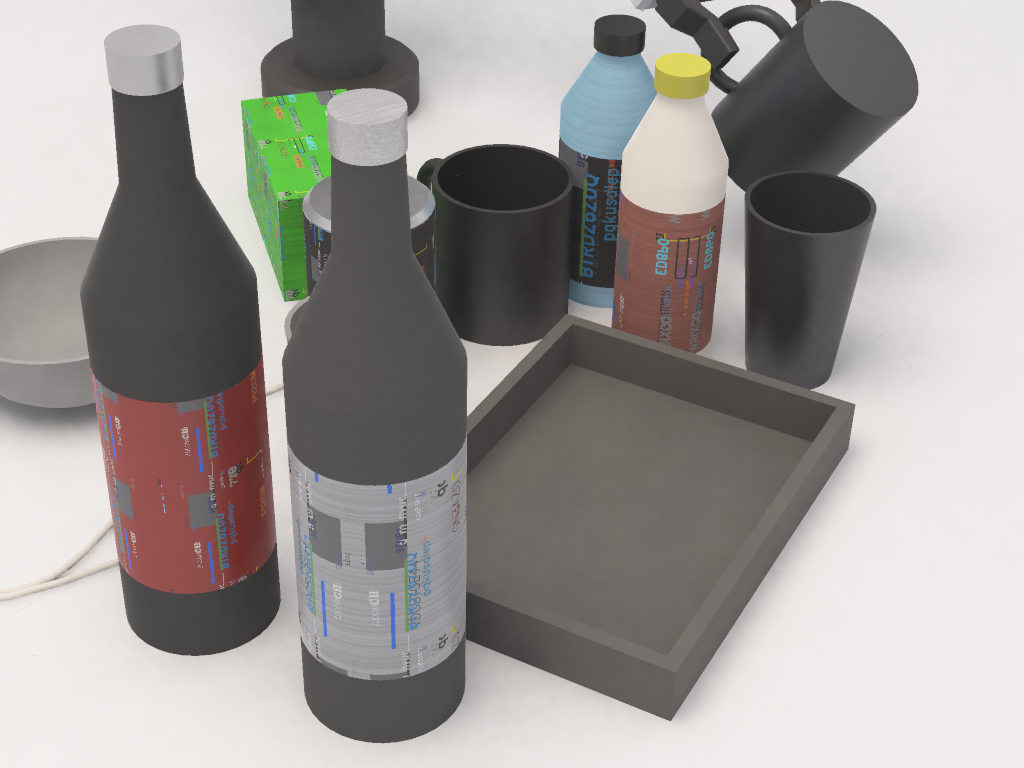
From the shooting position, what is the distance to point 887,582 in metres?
0.906

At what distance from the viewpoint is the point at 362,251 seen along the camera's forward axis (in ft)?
2.246

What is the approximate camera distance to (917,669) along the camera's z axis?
0.855 meters

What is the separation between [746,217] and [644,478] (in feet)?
0.520

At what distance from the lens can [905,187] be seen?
4.069ft

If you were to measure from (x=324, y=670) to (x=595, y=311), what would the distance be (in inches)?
14.92

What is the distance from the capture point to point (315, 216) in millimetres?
979

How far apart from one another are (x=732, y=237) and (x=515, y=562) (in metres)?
0.361

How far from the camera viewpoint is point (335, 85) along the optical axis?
1.274 m

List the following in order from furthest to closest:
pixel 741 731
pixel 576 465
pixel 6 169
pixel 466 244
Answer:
1. pixel 6 169
2. pixel 466 244
3. pixel 576 465
4. pixel 741 731

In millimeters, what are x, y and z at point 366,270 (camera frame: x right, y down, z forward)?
(-56, -44, 689)

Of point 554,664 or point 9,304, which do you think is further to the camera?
point 9,304

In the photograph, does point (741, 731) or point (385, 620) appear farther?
point (741, 731)

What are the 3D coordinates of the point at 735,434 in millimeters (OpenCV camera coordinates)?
(125, 28, 1000)

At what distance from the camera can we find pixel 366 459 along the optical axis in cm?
71.5

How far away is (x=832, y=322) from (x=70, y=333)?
0.448 meters

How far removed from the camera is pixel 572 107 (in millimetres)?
1050
